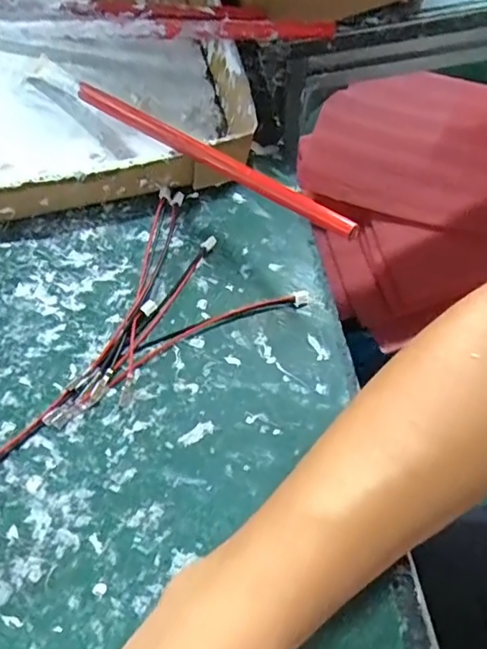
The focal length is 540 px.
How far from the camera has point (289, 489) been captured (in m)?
0.219

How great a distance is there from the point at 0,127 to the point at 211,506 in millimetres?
278

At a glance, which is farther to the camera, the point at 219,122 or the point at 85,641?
the point at 219,122

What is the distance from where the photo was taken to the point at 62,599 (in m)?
0.254

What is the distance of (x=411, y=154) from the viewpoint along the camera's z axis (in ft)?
2.968

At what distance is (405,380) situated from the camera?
228 mm

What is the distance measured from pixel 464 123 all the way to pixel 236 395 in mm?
797

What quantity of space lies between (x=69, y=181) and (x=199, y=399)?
14.4 cm

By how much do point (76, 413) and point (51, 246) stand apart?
0.346 feet

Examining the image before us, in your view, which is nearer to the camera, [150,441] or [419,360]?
[419,360]

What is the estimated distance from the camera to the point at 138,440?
0.282 m

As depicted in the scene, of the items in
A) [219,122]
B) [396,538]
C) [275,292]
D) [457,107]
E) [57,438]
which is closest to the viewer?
[396,538]

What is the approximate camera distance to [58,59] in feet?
1.251

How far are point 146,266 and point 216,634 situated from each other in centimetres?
20.0

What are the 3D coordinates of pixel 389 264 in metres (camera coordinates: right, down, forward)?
(0.227, -0.093, 0.842)

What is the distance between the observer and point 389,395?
0.747 feet

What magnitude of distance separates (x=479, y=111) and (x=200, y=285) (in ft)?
2.638

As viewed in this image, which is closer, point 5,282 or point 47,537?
point 47,537

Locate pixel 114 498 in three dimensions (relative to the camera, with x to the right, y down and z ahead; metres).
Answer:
(-0.064, 0.086, 0.271)

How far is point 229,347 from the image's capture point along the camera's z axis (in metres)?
0.300

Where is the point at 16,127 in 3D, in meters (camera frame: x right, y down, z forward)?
(-0.151, -0.131, 0.358)

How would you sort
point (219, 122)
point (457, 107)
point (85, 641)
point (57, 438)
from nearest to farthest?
point (85, 641)
point (57, 438)
point (219, 122)
point (457, 107)

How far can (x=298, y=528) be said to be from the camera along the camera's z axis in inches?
7.84
